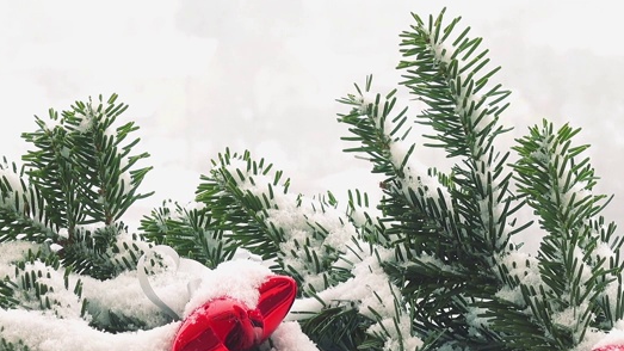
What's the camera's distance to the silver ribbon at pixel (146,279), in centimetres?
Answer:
73.2
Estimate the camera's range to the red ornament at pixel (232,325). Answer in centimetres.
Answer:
67.5
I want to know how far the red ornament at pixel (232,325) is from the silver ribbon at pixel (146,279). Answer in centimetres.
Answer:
8.0
